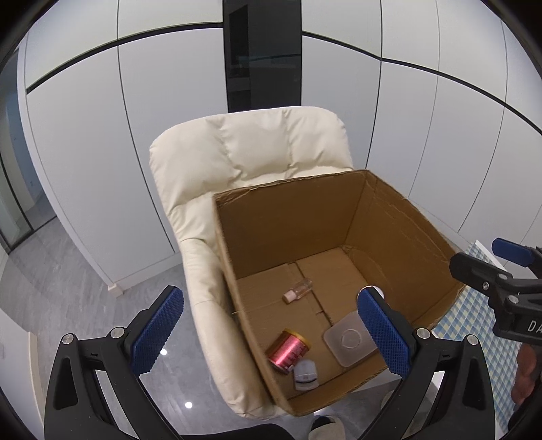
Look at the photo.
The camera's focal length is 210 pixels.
When point <198, 69> and point <330, 351> are compared by camera distance, the farther is point <198, 69>.
When point <140, 276> and point <326, 235> are compared by camera distance, the farther is point <140, 276>.
When point <408, 172> and point <249, 397> are compared by camera distance, the farther is point <408, 172>.
Relative to the camera, point <160, 342> sits at a depth of 0.08 m.
